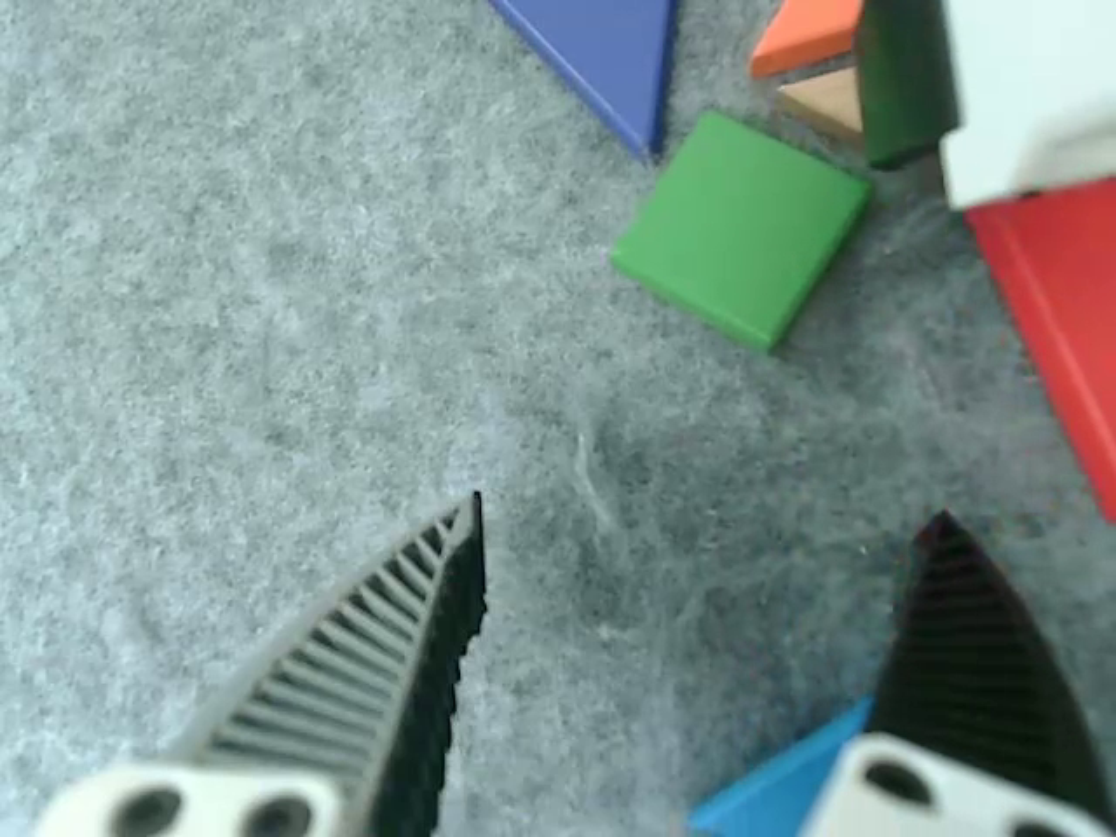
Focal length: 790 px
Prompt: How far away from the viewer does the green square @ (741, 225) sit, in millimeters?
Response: 144 millimeters.

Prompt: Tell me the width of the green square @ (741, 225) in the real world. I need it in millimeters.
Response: 35 millimeters.

